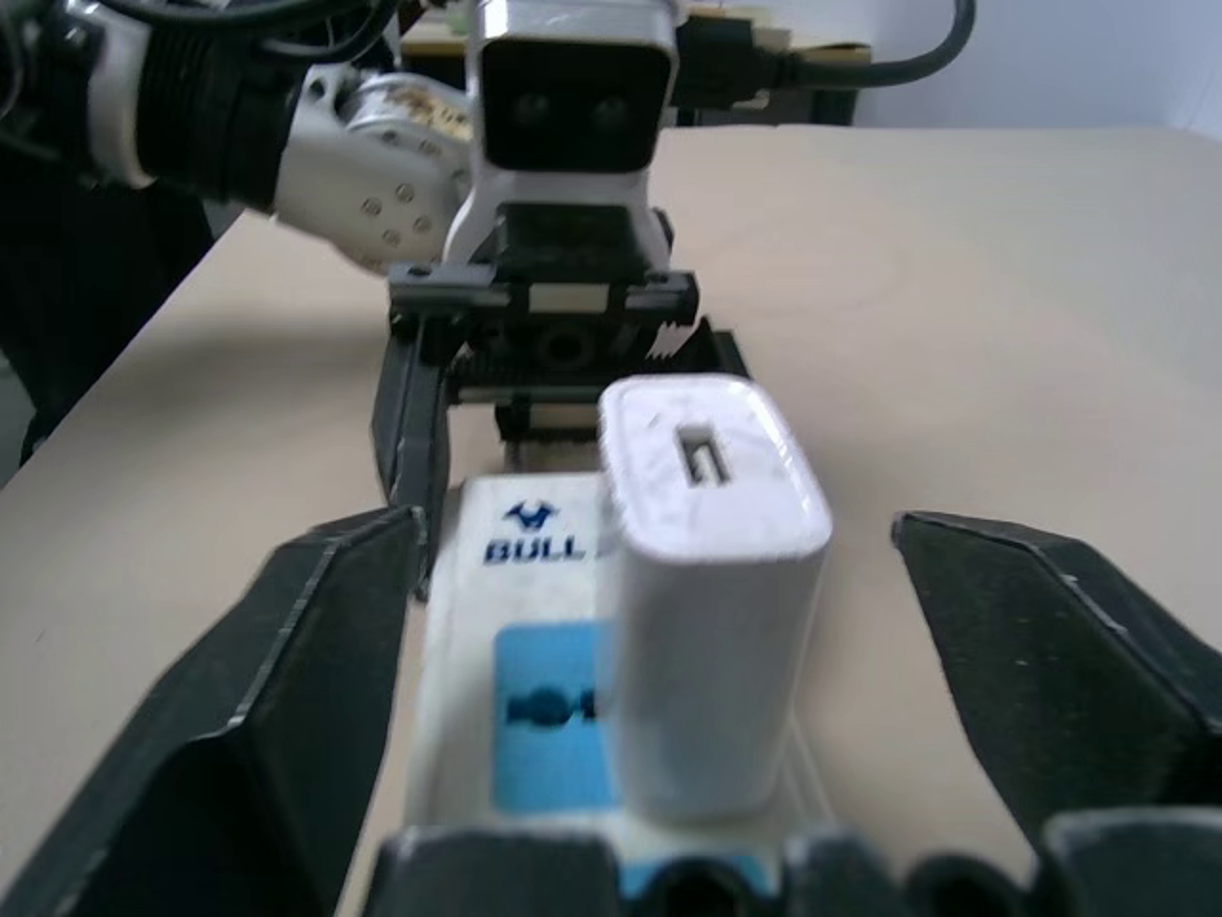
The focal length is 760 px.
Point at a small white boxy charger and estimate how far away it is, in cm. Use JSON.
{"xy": [715, 524], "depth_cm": 8.5}
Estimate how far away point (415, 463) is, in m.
0.15
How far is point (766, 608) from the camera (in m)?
0.09
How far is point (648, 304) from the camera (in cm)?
18.8
